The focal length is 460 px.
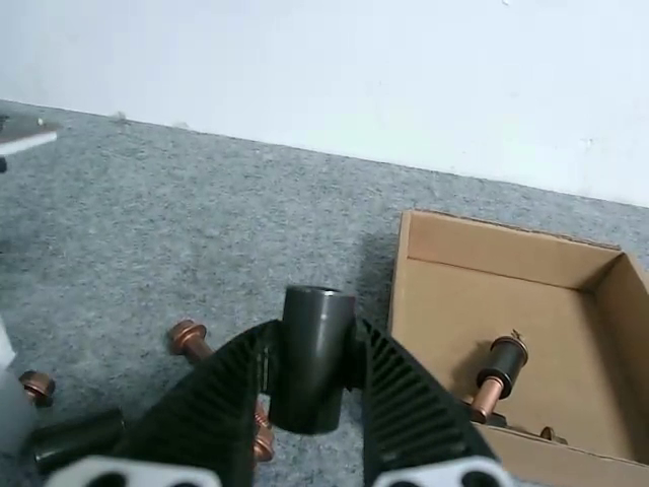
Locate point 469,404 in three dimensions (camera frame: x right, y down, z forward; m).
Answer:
(0.065, 0.078, 0.224)

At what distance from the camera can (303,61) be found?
408 mm

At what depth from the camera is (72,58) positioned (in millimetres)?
427

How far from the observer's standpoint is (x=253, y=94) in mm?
431

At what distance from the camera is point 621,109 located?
15.99 inches

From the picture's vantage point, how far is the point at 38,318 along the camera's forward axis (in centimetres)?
25.1

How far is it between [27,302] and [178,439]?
231 millimetres

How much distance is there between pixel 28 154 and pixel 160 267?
18.9 centimetres

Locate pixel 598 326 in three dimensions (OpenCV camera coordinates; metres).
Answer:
(0.173, 0.054, 0.303)

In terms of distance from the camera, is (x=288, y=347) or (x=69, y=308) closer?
(x=288, y=347)

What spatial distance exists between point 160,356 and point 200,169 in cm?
20.1

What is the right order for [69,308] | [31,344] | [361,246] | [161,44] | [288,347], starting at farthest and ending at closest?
[161,44] → [361,246] → [69,308] → [31,344] → [288,347]

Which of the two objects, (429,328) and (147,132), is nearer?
(429,328)

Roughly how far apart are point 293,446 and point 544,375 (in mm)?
150

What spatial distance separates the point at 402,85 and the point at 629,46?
0.19 meters

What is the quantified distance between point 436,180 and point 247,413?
1.249 ft

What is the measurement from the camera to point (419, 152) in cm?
45.0

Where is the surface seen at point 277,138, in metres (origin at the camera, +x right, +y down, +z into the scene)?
(-0.058, -0.105, 0.455)

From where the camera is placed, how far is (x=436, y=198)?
0.41 metres

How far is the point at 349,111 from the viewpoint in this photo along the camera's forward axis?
43.2 centimetres

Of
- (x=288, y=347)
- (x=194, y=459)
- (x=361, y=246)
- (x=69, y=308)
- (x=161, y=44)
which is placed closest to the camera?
(x=194, y=459)

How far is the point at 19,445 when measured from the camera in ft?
0.62

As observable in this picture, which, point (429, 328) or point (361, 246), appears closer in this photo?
point (429, 328)
